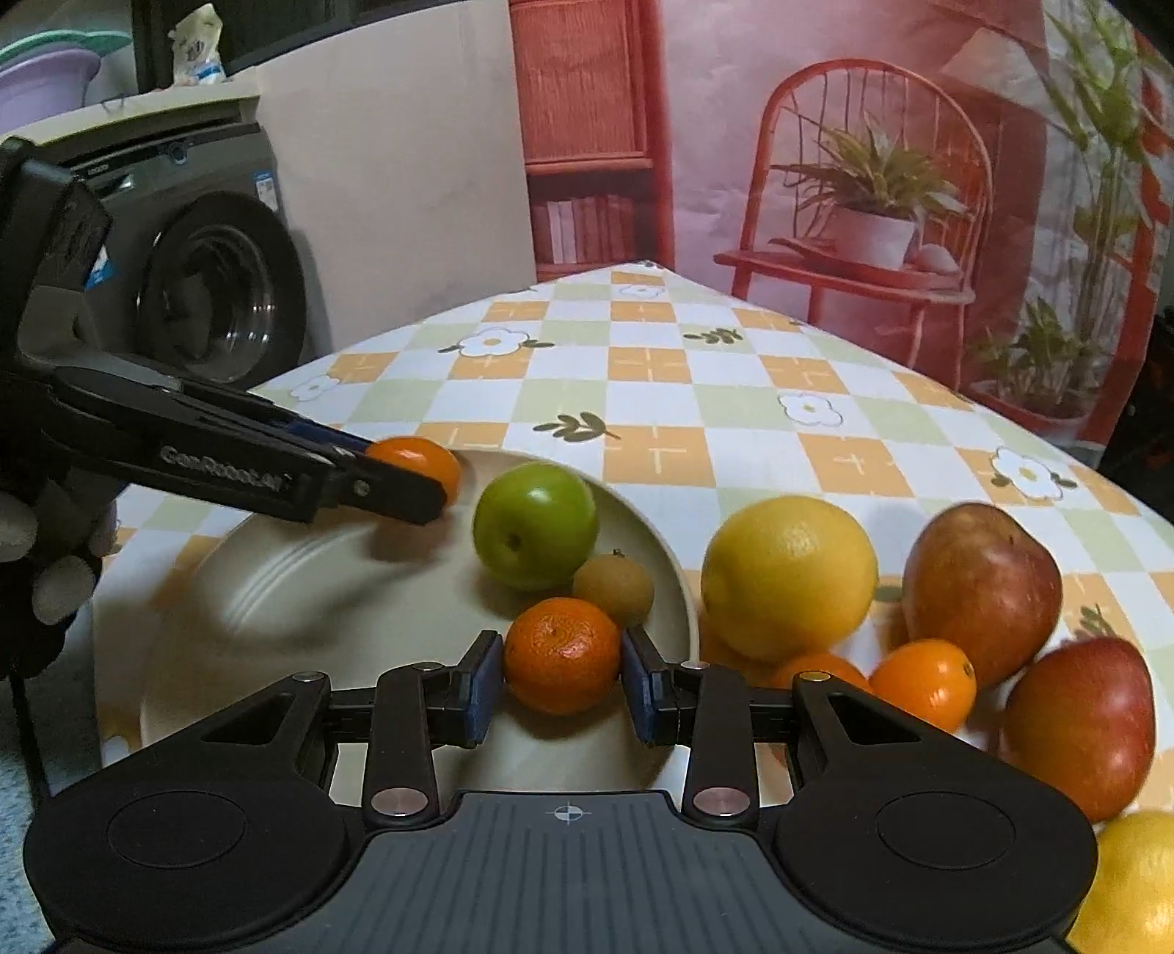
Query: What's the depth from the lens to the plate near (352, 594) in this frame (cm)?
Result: 21.2
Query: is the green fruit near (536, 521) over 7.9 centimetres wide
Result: no
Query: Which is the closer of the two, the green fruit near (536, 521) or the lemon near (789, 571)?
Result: lemon
